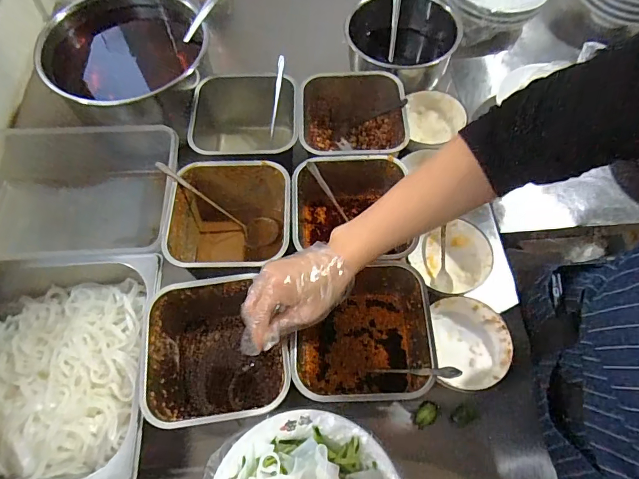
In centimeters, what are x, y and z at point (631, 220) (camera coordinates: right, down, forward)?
(49.0, -3.0, 65.5)

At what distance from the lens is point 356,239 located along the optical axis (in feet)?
1.413

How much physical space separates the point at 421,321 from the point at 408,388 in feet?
0.303

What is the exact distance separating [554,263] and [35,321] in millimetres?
782

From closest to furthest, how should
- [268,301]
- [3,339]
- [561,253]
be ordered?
[268,301]
[3,339]
[561,253]

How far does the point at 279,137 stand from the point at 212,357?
0.411 meters

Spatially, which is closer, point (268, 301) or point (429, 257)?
point (268, 301)

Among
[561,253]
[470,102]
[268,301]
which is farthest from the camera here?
[470,102]

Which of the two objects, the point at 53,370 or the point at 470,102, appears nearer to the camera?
the point at 53,370

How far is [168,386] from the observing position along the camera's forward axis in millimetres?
500

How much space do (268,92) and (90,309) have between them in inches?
17.01

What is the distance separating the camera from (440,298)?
0.543 metres

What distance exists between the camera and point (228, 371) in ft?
1.745

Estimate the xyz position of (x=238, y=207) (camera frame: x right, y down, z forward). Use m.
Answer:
(-0.125, -0.050, 0.645)

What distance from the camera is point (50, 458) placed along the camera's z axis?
457mm

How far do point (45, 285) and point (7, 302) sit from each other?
0.088 m

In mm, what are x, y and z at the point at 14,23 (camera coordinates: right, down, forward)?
(-578, -409, 789)

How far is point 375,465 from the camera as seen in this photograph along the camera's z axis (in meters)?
0.411

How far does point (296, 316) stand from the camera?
423 millimetres

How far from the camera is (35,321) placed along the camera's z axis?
1.796ft

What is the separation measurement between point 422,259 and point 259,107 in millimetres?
382

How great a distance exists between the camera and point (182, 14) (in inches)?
27.95

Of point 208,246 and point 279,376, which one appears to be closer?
point 279,376
